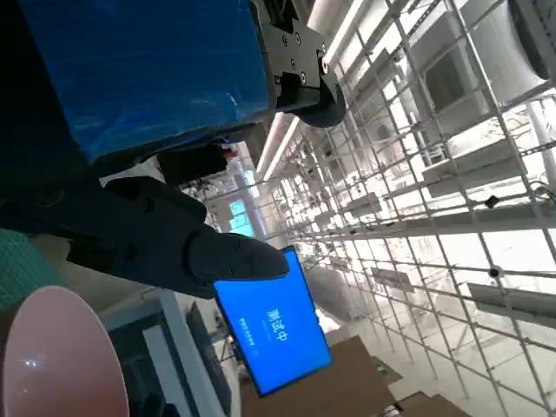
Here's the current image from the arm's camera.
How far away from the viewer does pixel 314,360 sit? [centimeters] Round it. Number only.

133

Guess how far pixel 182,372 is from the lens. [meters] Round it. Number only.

1.05

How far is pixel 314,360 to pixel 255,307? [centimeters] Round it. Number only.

34

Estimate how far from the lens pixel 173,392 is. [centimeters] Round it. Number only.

104

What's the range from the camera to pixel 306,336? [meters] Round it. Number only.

1.31

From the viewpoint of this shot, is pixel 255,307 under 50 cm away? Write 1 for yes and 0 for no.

0

